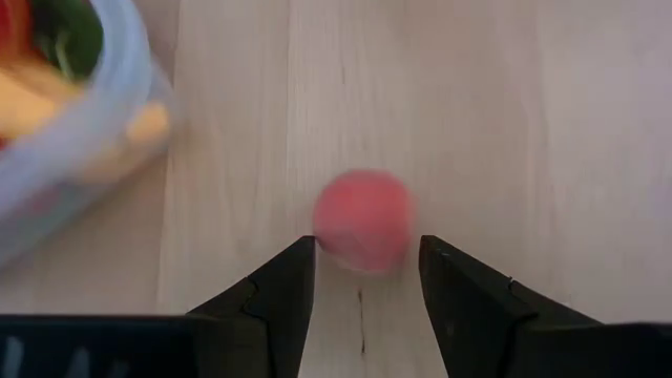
What gripper opening do I need for the pink-red round toy fruit?
My estimate is 1.3in.
i need the depth for the pink-red round toy fruit
Roughly 4.4in from the viewpoint.
